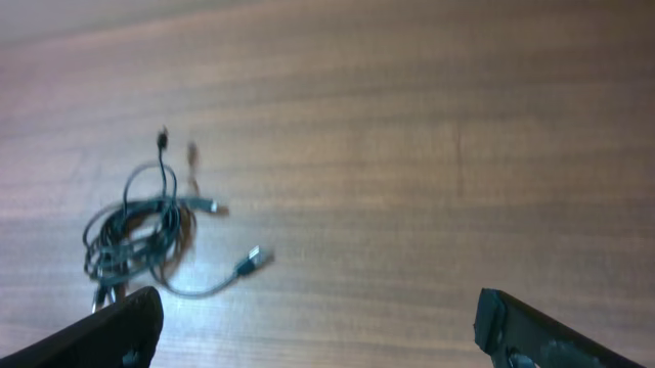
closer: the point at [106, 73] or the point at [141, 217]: The point at [141, 217]
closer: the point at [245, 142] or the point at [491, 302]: The point at [491, 302]
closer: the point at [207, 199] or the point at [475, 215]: The point at [475, 215]
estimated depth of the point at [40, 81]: 56.8 cm
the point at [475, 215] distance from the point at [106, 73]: 58.5 cm
